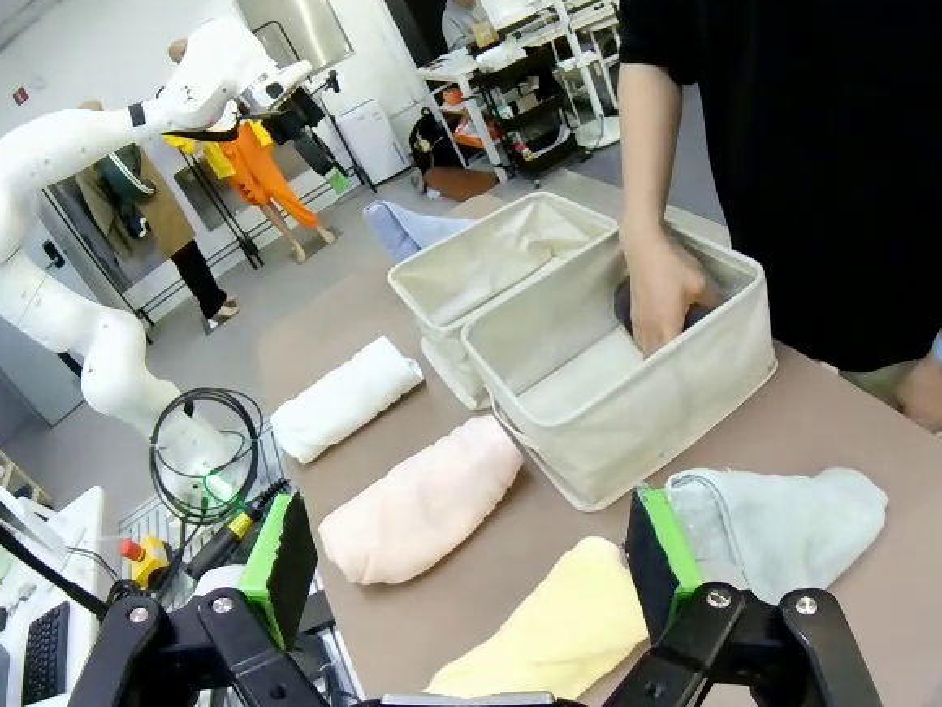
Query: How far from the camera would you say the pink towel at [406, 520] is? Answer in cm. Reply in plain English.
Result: The distance from the camera to the pink towel at [406, 520] is 58 centimetres.
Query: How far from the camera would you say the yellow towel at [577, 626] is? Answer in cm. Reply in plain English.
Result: The distance from the camera to the yellow towel at [577, 626] is 43 centimetres.
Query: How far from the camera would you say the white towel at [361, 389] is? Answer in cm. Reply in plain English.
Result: The distance from the camera to the white towel at [361, 389] is 79 centimetres.
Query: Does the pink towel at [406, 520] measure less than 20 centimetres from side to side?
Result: Yep
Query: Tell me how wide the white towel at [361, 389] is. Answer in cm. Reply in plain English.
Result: The white towel at [361, 389] measures 9 centimetres across.
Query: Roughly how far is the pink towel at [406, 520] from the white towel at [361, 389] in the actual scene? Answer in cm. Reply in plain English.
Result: The distance of the pink towel at [406, 520] from the white towel at [361, 389] is about 26 centimetres.
